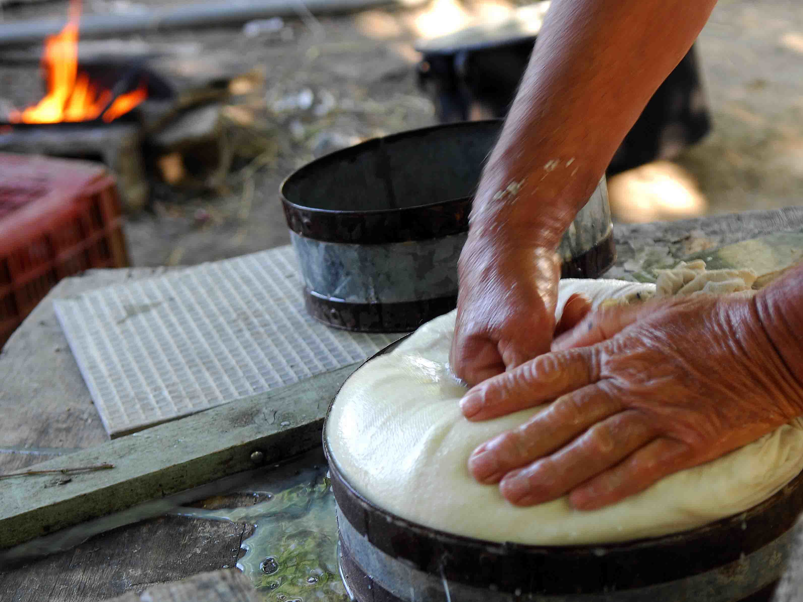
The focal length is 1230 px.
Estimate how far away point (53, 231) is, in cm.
130.6
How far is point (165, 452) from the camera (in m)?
0.852
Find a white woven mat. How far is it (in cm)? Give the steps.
Position in the image: (202, 338)
Endpoints: (75, 356), (396, 336)
Apparent span = √((396 - 75)² + (356 - 336)²) = 322 px
True span ≈ 26.9 cm
Depth = focal length × true span / apparent span = 1230 × 26.9 / 322 = 102.8 cm
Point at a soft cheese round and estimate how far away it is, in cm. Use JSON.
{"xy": [436, 446], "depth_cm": 68.7}
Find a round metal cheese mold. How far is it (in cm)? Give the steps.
Position in the image: (407, 226)
Endpoints: (292, 238), (608, 206)
Apparent span = √((608 - 292)² + (238 - 206)²) = 318 px
True span ≈ 25.2 cm
Depth = focal length × true span / apparent span = 1230 × 25.2 / 318 = 97.5 cm
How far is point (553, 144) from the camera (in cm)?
78.4
